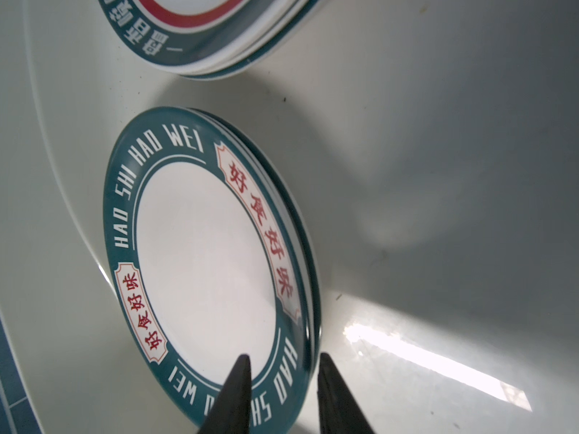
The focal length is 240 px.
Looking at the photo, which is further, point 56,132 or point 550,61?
point 56,132

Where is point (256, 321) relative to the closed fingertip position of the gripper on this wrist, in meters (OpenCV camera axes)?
(-0.012, -0.003, 0.032)

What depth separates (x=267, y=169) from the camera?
10.1 cm

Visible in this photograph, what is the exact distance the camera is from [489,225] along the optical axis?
0.083 m

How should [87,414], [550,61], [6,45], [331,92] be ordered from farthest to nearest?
[87,414] → [6,45] → [331,92] → [550,61]

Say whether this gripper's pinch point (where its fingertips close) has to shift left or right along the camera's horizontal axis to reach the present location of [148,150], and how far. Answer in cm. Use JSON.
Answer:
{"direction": "left", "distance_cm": 7.7}

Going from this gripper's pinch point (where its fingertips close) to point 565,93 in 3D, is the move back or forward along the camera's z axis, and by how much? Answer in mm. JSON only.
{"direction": "back", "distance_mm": 22}

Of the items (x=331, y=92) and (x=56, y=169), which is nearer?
(x=331, y=92)

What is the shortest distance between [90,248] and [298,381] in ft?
0.624

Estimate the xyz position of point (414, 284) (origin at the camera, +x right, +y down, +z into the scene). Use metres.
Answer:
(0.049, 0.025, 0.098)

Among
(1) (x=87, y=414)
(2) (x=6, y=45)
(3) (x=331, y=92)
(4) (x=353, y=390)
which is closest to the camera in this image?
(3) (x=331, y=92)

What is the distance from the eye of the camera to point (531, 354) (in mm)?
83

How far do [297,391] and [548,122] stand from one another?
123 millimetres

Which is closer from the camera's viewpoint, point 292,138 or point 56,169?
point 292,138

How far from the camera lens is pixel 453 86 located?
0.081 meters

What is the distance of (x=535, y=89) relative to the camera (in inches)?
2.85

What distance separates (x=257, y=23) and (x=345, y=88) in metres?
0.037

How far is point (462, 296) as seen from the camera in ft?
0.297

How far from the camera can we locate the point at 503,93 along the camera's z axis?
0.248ft

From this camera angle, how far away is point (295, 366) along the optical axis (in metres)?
0.104

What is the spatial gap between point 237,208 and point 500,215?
0.099 metres

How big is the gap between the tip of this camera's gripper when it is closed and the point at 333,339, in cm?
4.2

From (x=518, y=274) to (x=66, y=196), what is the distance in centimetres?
25.9

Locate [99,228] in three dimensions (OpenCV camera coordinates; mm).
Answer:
(-149, 9, 186)

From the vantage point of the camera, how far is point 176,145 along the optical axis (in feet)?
0.417

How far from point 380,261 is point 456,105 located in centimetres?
5.7

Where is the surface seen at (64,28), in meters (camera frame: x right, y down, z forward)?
(-0.141, -0.111, 0.153)
